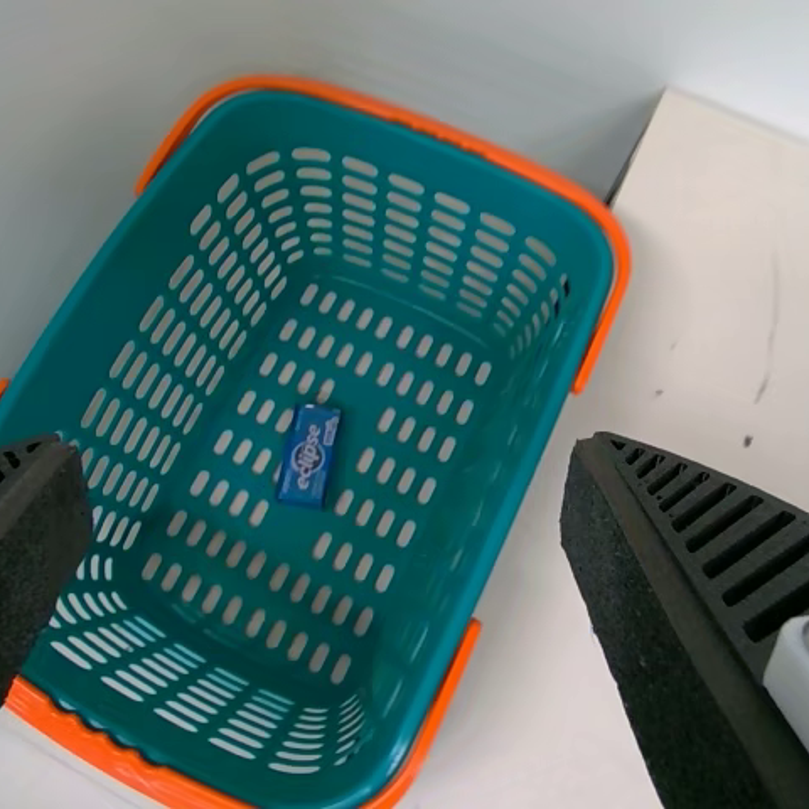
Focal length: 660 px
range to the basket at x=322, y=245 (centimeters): 53.8
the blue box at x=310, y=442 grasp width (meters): 0.036
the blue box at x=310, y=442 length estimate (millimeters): 77
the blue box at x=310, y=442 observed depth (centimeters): 50.5
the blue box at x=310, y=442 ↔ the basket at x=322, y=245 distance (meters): 0.162
